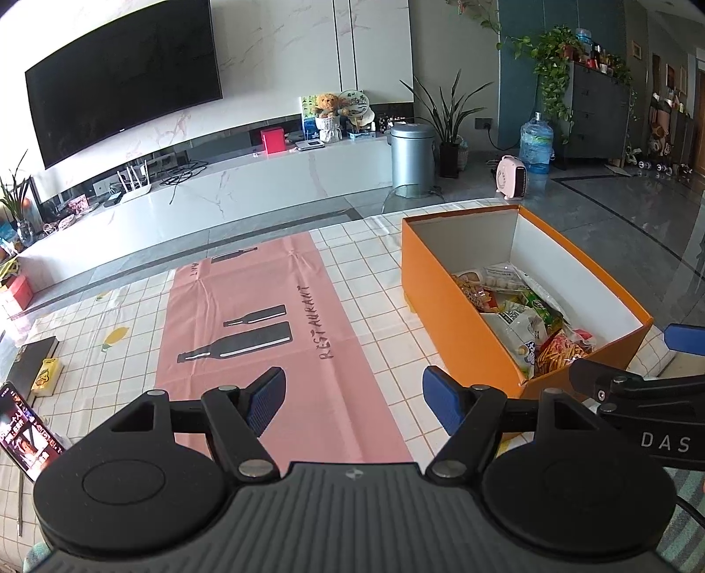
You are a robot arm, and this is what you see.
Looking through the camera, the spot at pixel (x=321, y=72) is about 1.68 meters away.
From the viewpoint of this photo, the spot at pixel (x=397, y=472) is 0.06 meters away.
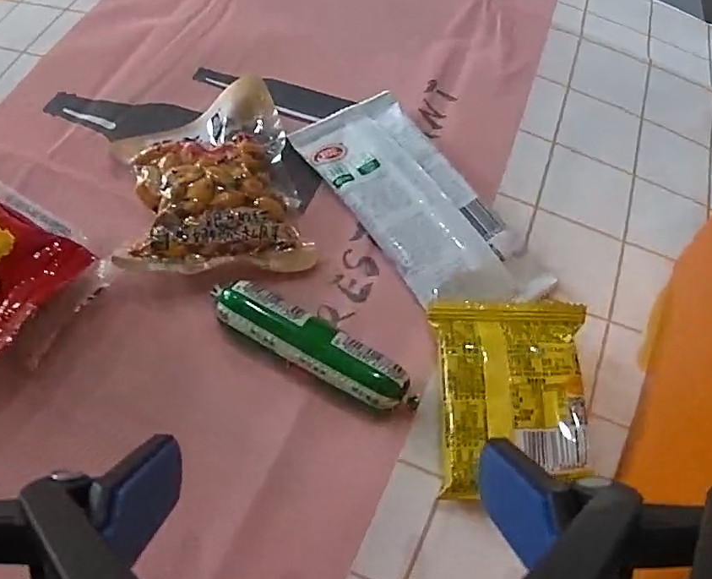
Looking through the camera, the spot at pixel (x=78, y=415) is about 0.26 meters away.
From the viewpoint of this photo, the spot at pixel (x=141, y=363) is 0.27 meters away.
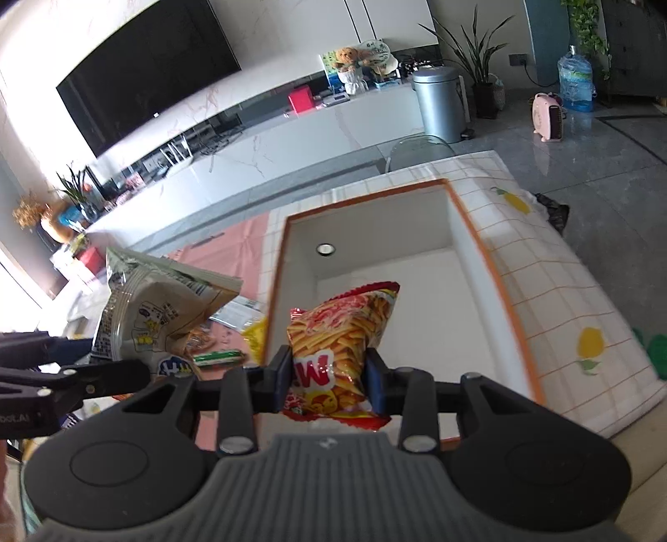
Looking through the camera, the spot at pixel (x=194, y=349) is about 0.46 meters away.
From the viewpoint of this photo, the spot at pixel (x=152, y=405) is 0.07 meters away.
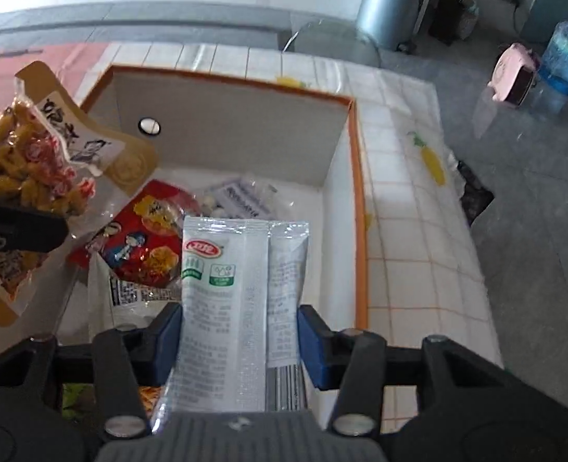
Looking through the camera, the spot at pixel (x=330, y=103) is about 0.33 meters away.
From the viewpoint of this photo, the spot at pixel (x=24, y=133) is 0.15 meters away.
